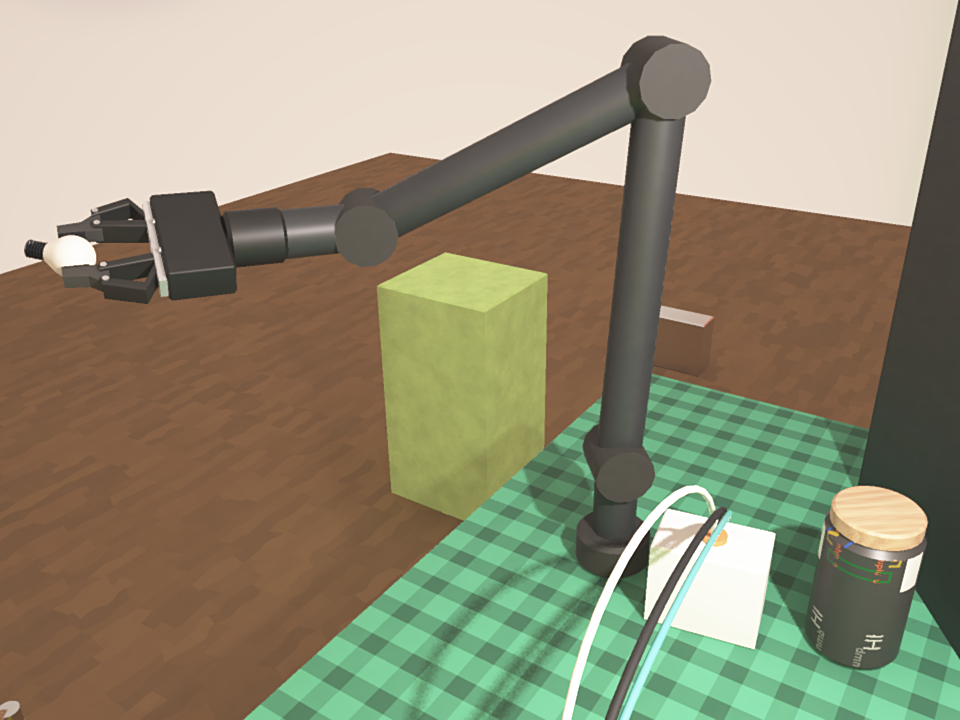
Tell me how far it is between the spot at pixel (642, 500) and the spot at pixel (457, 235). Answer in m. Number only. 3.984
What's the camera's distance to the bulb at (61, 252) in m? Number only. 0.632
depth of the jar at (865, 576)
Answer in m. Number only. 0.658
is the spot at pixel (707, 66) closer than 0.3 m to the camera no
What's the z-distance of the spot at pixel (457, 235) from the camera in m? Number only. 4.798
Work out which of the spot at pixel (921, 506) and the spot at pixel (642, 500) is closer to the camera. spot at pixel (921, 506)
